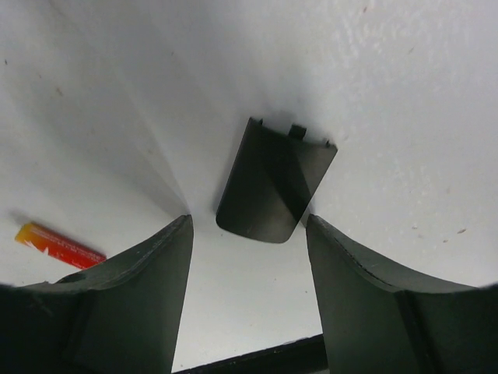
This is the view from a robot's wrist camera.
Straight-line range from the fingertips to the red-orange battery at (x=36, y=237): 10.6 cm.
